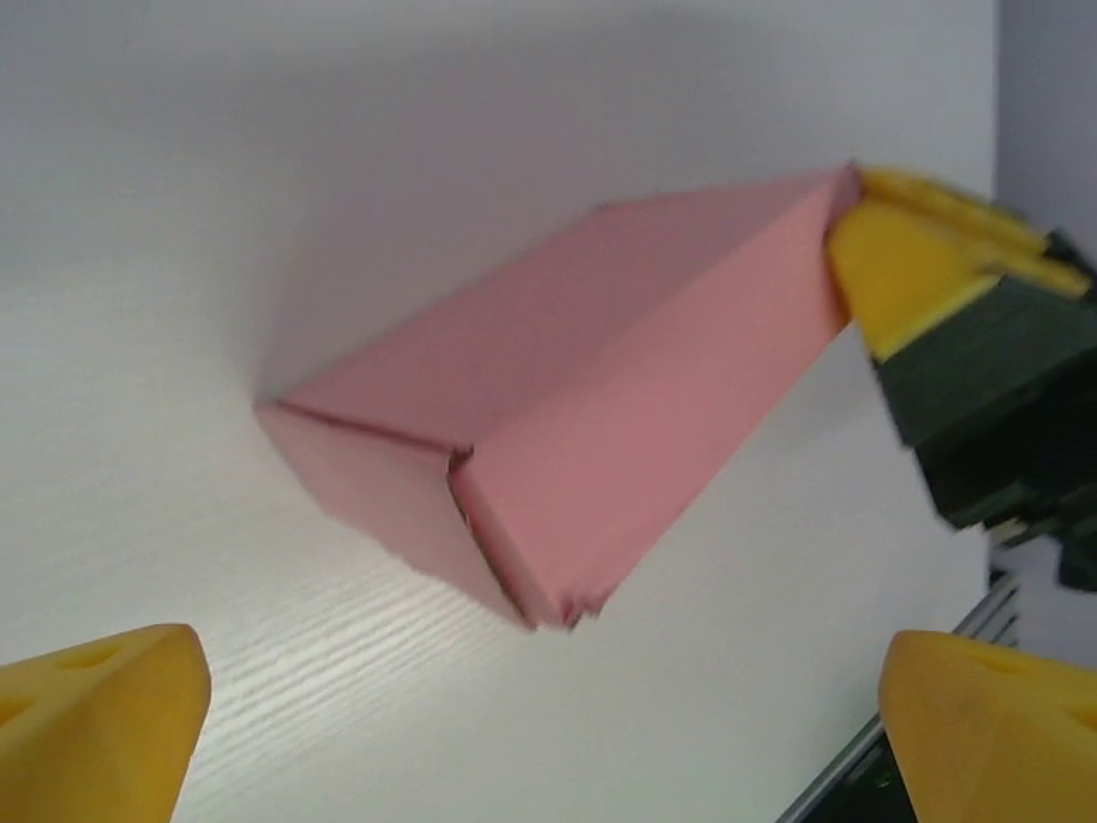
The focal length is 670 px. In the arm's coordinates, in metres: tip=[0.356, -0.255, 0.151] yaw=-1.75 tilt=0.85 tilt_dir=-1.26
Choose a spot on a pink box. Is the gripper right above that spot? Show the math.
Pink box: pixel (520, 438)
Where the gripper would land: (227, 504)
Gap right in the image ≈ 0.014 m
Gap up in the image ≈ 0.027 m
Image right, in the arm's axes = (cos(yaw), sin(yaw)) = (cos(-1.75), sin(-1.75)) = (-0.178, -0.984)
Image up, in the arm's axes = (-sin(yaw), cos(yaw)) = (0.984, -0.178)
Move = gap right * image right + gap up * image up = 0.014 * (-0.178, -0.984) + 0.027 * (0.984, -0.178) = (0.024, -0.019) m
New position = tip + move = (0.356, -0.255) + (0.024, -0.019) = (0.380, -0.274) m
Distance to move = sqrt(0.024^2 + (-0.019)^2) = 0.031 m
Lined up (within 0.02 m)? 0.031 >= 0.02, so no
